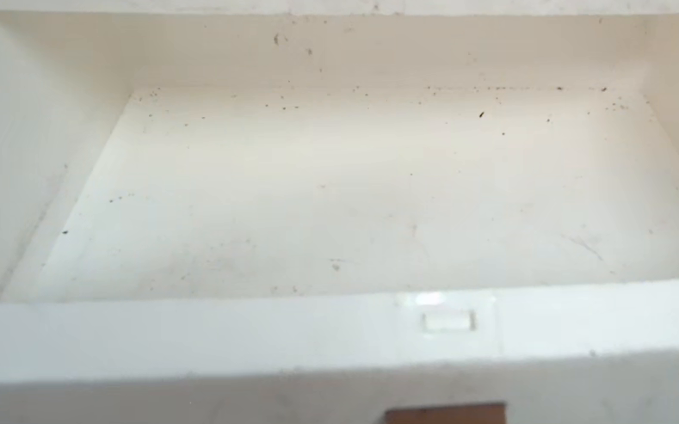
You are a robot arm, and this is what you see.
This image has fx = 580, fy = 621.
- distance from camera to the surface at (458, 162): 210mm
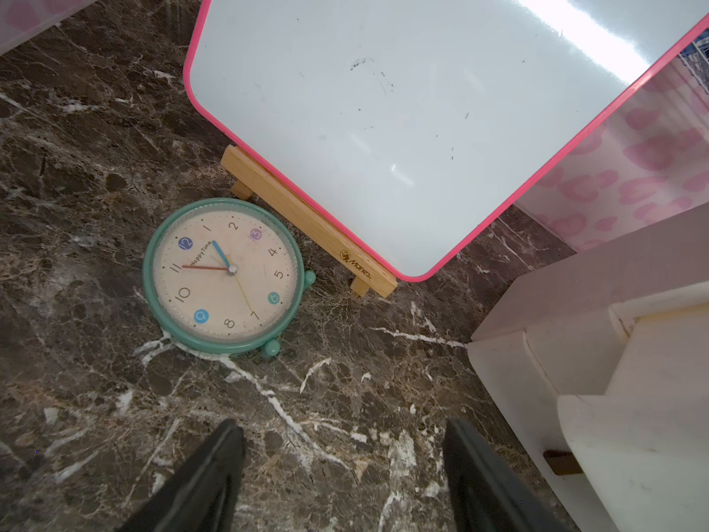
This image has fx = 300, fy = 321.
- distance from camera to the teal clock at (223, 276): 240mm
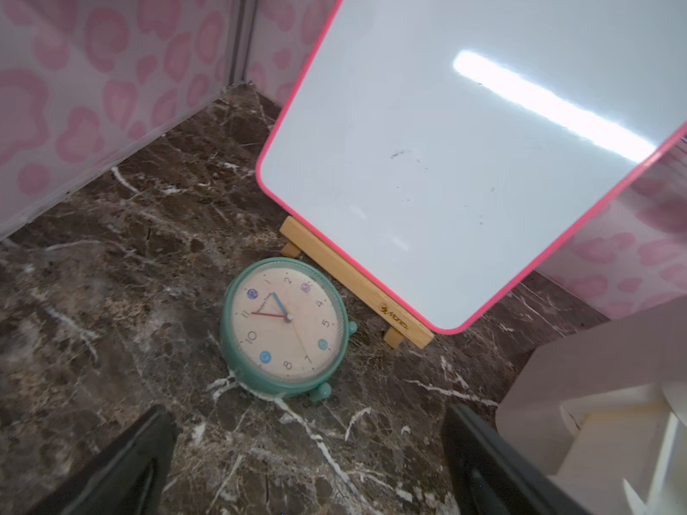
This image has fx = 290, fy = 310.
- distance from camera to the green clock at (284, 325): 267mm
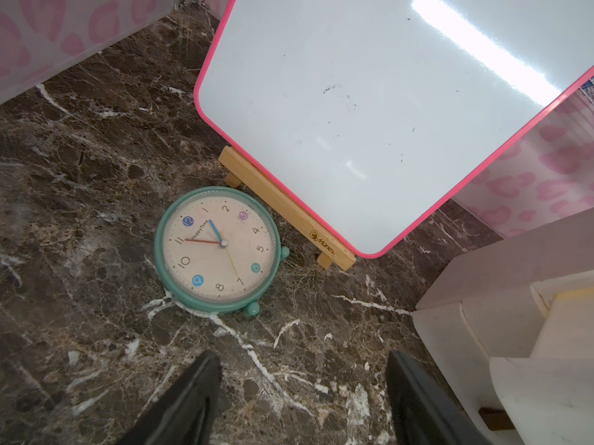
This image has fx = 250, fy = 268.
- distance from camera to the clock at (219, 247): 257mm
